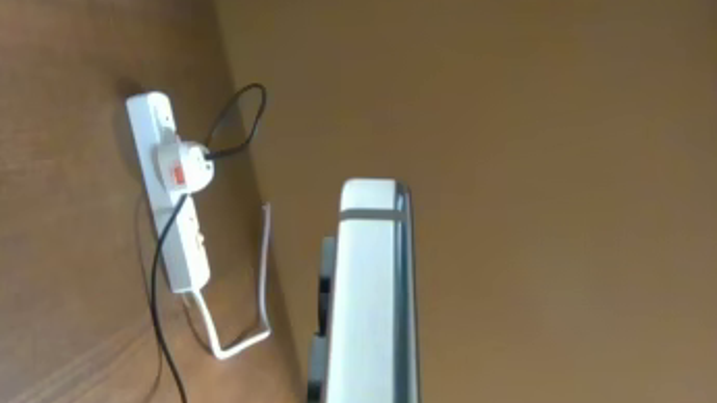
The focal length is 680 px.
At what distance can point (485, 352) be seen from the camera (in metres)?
1.052

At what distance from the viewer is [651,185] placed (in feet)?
3.242

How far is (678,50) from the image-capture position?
37.91 inches

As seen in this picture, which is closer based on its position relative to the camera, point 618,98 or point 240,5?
point 618,98

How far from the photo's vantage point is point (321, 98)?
3.423 feet

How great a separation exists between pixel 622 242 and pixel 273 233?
537mm

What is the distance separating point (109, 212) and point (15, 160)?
4.98 inches

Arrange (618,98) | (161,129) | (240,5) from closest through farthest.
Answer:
(161,129) → (618,98) → (240,5)

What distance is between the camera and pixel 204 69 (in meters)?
0.935

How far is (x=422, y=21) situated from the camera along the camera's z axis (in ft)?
3.297

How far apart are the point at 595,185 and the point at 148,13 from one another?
0.662 meters

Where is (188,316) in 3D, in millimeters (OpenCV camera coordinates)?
(-181, 123, 723)

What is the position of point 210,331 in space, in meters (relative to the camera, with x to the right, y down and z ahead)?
(-0.158, 0.140, 0.731)

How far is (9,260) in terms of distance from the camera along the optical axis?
0.454 meters

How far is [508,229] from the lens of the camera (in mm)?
1025

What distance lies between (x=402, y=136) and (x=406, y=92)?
0.066 m

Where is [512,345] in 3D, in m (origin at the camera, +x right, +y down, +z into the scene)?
(0.240, 0.225, 1.045)

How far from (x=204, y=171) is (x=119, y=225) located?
0.356 ft

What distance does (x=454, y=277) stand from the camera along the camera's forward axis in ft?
3.428

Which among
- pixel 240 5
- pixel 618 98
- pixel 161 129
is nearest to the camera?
pixel 161 129

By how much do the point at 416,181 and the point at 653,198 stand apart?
35.3 cm

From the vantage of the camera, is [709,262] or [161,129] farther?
[709,262]
